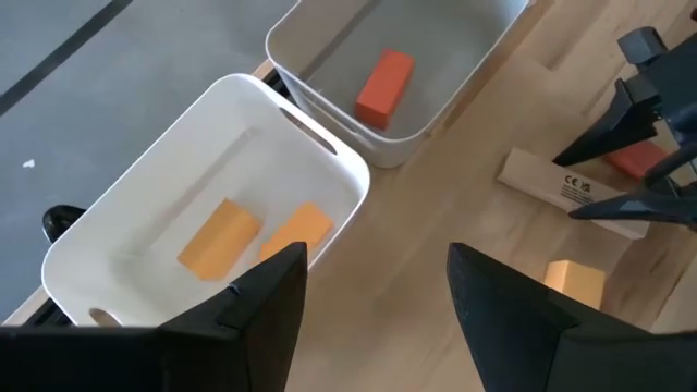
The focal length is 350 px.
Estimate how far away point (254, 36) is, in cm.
133.9
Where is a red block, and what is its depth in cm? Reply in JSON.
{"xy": [383, 88], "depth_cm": 29.9}
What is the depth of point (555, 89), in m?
0.326
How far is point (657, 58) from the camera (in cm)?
23.3
